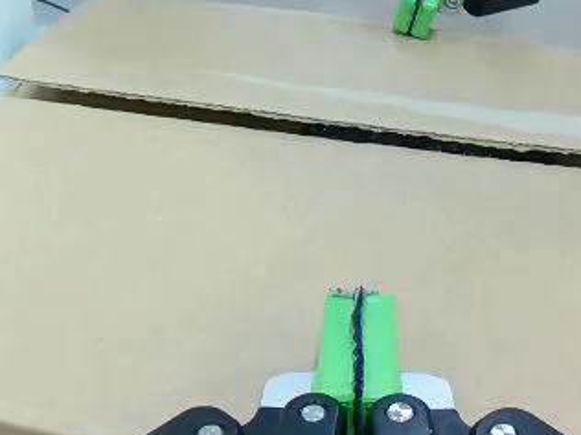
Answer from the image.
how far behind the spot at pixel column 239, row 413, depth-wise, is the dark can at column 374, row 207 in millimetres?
No dark can in view
